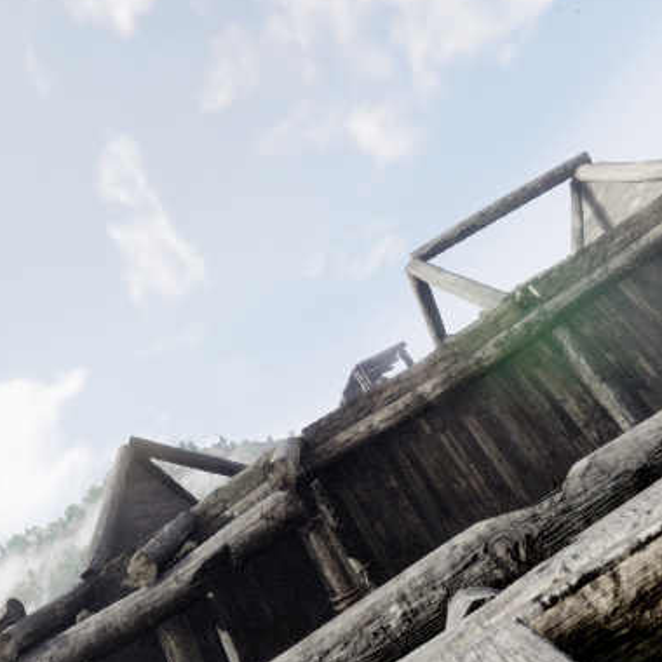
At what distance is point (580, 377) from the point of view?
362 inches

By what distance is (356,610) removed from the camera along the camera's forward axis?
3637 mm

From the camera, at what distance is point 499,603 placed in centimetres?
165

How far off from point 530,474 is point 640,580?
26.0 feet

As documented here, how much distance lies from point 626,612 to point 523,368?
27.2ft

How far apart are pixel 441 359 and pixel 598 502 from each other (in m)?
6.10

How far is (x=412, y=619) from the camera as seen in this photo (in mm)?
3407

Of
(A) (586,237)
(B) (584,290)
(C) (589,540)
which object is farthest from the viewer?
(A) (586,237)

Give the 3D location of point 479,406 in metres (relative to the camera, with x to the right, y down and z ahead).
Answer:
(2.45, 1.30, 9.34)

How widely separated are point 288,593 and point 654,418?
679cm

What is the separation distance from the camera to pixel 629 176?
42.1 feet

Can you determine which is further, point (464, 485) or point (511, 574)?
point (464, 485)

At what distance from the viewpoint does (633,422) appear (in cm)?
877

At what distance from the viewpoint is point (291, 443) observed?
28.7 ft

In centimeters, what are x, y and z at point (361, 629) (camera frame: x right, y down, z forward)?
(19, 192, 347)

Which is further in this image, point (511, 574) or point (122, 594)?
point (122, 594)

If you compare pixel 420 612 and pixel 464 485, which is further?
pixel 464 485

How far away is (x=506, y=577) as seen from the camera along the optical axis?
135 inches

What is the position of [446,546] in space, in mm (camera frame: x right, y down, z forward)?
(780, 1480, 3760)

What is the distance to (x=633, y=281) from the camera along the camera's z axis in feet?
31.4

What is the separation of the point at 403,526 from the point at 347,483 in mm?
1126

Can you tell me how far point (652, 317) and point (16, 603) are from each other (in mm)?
10731

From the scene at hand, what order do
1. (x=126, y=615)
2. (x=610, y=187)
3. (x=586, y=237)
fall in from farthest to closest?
(x=586, y=237) → (x=610, y=187) → (x=126, y=615)
